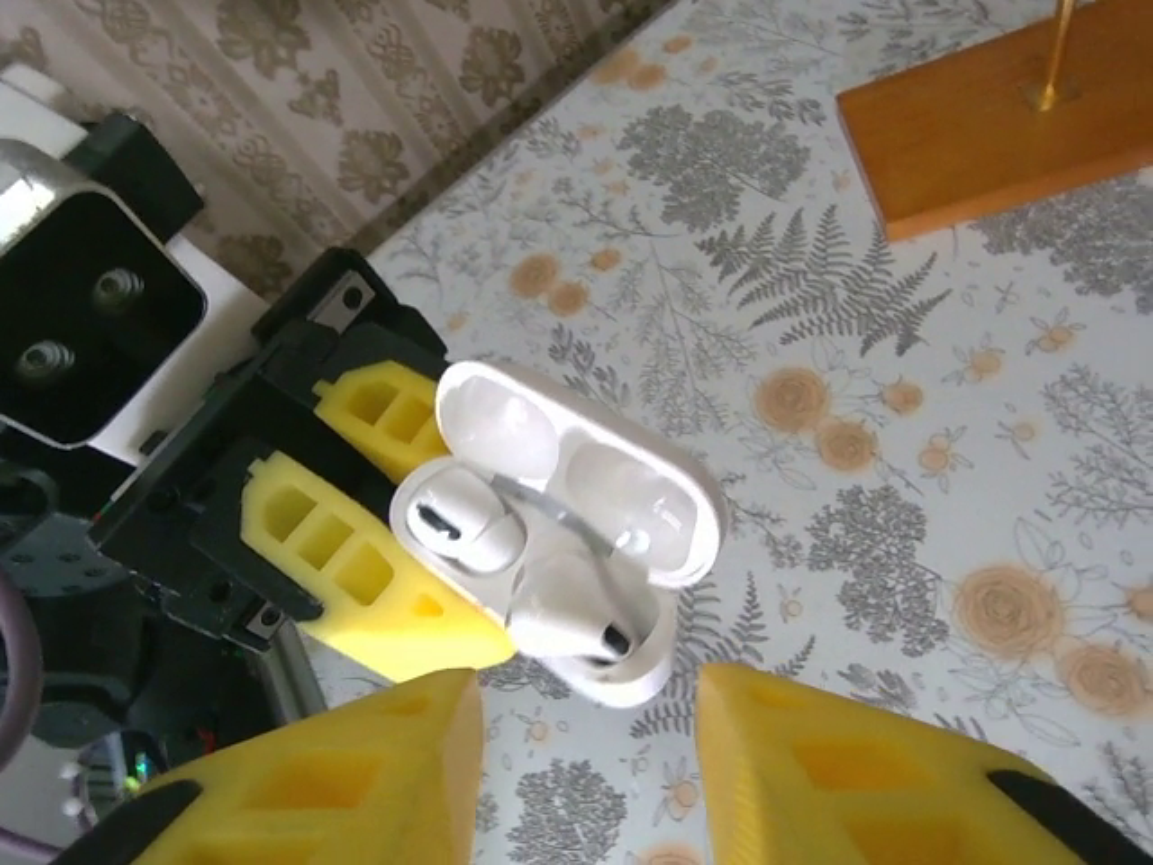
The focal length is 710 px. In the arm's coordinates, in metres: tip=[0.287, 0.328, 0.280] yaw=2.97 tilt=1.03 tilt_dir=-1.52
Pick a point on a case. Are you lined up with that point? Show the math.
Case: at (635, 527)
Where the gripper would land if lowered straight down: (804, 806)
Gap right in the picture: about 0.004 m
Gap up in the picture: about 0.029 m
Picture right, in the arm's axes = (cos(yaw), sin(yaw)) = (cos(2.97), sin(2.97)) = (-0.985, 0.171)
Picture up, in the arm's axes = (-sin(yaw), cos(yaw)) = (-0.171, -0.985)
Move = gap right * picture right + gap up * picture up = 0.004 * (-0.985, 0.171) + 0.029 * (-0.171, -0.985) = (-0.009, -0.028) m
New position = tip + move = (0.287, 0.328) + (-0.009, -0.028) = (0.278, 0.300) m
Distance to move = sqrt((-0.009)^2 + (-0.028)^2) = 0.029 m
Lined up (within 0.02 m)? 0.029 >= 0.02, so no
